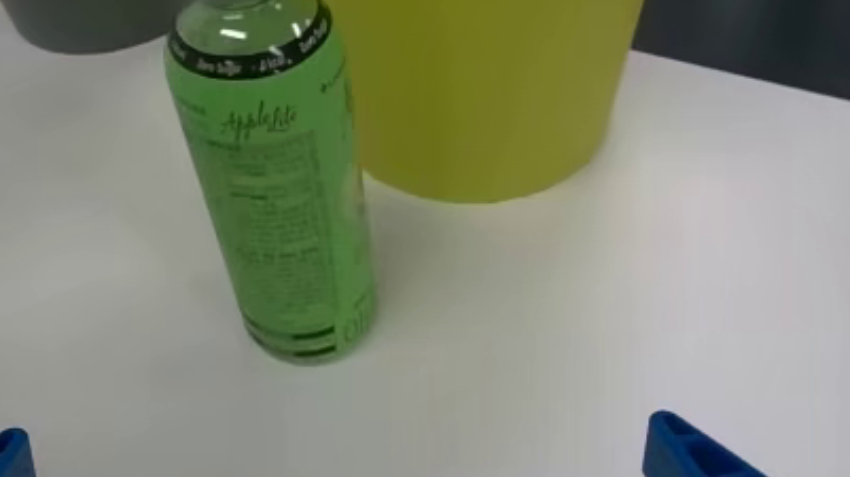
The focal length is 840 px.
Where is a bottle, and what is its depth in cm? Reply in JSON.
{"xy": [257, 81], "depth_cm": 26.5}
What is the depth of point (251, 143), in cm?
27.9
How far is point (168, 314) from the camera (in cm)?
40.6
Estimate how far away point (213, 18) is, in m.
0.27
